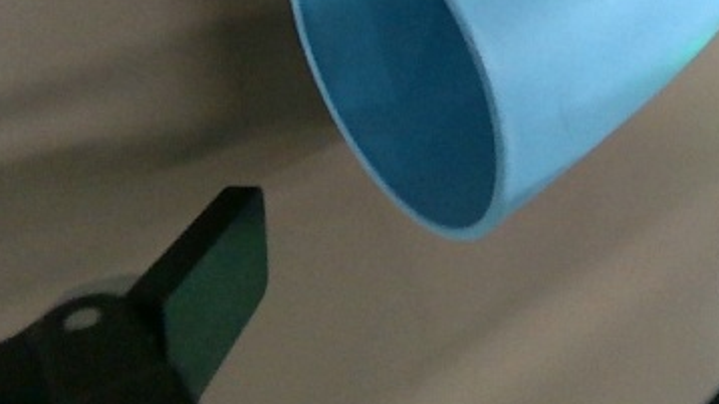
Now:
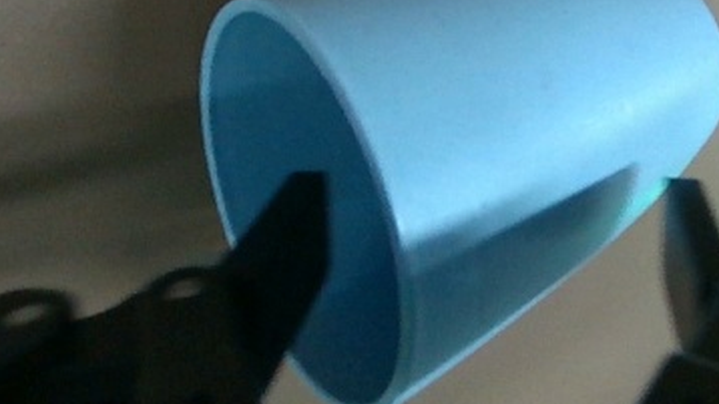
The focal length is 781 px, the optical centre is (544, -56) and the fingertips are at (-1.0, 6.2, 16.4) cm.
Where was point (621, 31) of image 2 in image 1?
out of view
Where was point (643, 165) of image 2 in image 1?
[688, 12]
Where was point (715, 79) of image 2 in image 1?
out of view
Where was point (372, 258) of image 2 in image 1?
[460, 101]
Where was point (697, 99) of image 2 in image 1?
out of view
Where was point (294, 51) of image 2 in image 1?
out of view
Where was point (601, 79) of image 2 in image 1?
out of view
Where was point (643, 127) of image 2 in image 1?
out of view
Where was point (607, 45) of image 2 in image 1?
out of view
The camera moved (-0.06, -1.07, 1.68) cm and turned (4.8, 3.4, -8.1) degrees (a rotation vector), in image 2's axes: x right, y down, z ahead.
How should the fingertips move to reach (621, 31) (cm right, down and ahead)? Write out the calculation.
In image 1: out of view, so can't triangulate
Depth ≈ 15.9 cm
Right of the camera = (x − centre x) × depth / focal length = (621 − 544) × 15.9 / 781 = 1.6 cm
Down from the camera = (y − centre y) × depth / focal length = (31 − (-56)) × 15.9 / 781 = 1.8 cm
Offset = (right, down, depth) − fingertips = (1.6, 1.8, 15.9) − (-1.0, 6.2, 16.4) = (2.6, -4.4, -0.5) cm
Between the fingers? no
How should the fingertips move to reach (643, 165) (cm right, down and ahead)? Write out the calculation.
In image 1: (688, 12)
Lens distortion: small
Corrected for the turn = (688, 12) rotated by (-4.8, -3.4, 8.1) degrees = (626, 94)
Disparity in y = 94 − 165 = -71 px
Pixels from centre = 94 − (-56) = 150 px
Depth = (focal length × move down − pixels from centre × move ahead) / disparity = (781 × (-1.07) − 150 × 1.68) / (-71) = (-835.67 − 252) / (-71) = -1087.67 / (-71) = 15.3 cm
Right of the camera = (x − centre x) × depth / focal length = (643 − 544) × 15.3 / 781 = 1.9 cm
Down from the camera = (y − centre y) × depth / focal length = (165 − (-56)) × 15.3 / 781 = 4.3 cm
Offset = (right, down, depth) − fingertips = (1.9, 4.3, 15.3) − (-1.0, 6.2, 16.4) = (2.9, -1.9, -1.1) cm
Between the fingers? no
